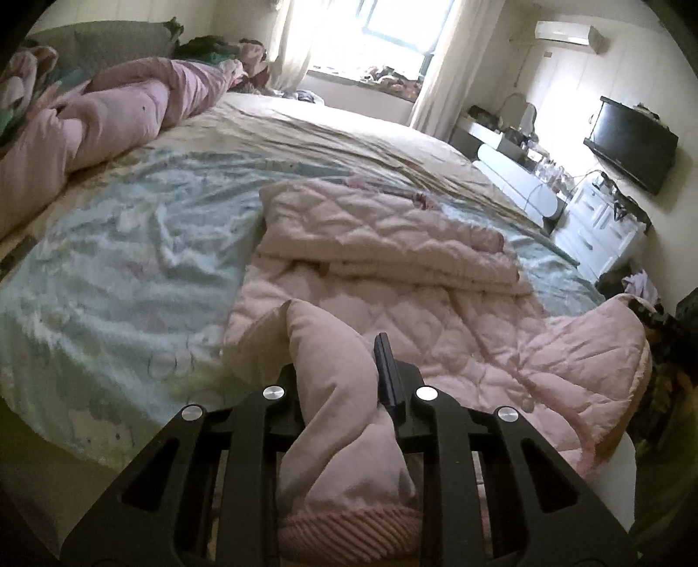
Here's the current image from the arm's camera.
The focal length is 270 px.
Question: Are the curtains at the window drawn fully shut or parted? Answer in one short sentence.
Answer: The curtains are parted, leaving the window uncovered in the middle.

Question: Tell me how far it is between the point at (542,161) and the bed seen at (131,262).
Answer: 2643 millimeters

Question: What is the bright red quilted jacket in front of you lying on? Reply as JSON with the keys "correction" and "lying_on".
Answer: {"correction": "The quilted jacket is pale pink, not bright red", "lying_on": "bed"}

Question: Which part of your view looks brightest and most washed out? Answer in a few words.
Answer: The window at the back

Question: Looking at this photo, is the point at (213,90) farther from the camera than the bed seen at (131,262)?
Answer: Yep

